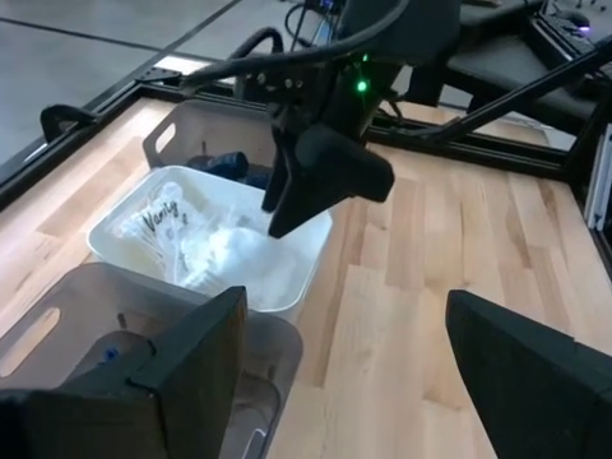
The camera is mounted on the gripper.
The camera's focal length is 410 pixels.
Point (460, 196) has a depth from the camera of 59.6 cm.
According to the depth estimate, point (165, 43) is 328.4 cm from the camera.
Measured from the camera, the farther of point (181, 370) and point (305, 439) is point (305, 439).
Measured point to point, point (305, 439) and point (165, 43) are 356.2 cm apart.
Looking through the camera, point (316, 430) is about 33.5 cm away.
